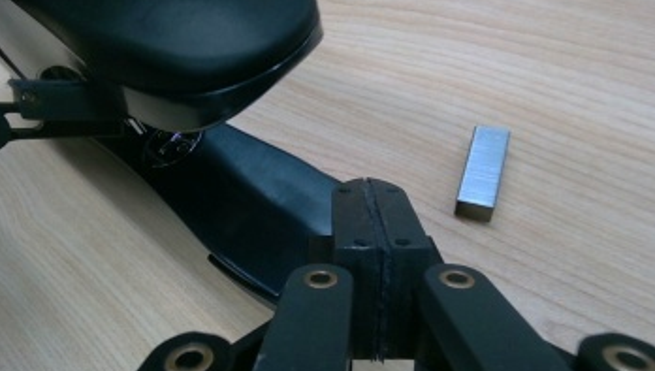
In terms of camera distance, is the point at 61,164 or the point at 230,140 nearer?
the point at 230,140

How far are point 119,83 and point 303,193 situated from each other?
0.272ft

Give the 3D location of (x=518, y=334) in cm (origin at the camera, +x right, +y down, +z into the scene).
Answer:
(2.5, 1.9, 5.2)

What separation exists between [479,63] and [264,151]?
0.107 metres

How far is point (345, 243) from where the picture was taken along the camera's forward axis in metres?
0.073

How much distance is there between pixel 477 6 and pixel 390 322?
0.191 meters

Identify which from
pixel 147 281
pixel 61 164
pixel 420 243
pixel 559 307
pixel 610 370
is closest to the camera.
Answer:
pixel 610 370

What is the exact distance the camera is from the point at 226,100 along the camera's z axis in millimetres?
63

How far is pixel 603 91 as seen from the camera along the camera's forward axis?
0.165 metres

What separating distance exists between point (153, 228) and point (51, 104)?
8.5cm

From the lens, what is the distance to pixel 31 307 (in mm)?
158

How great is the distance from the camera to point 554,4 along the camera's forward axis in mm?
200

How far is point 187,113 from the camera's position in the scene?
0.066 metres

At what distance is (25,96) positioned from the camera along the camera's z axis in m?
0.089

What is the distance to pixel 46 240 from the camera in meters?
0.176

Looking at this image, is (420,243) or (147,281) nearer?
(420,243)

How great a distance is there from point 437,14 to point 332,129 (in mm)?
90

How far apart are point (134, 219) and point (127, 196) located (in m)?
0.014

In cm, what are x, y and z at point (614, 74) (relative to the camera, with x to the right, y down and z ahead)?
(12.0, -4.7, 16.9)

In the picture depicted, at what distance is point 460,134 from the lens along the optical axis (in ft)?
0.546

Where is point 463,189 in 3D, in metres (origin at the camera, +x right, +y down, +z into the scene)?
(0.047, 0.001, 0.141)

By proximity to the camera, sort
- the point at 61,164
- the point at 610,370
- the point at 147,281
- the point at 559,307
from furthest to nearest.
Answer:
the point at 61,164
the point at 147,281
the point at 559,307
the point at 610,370
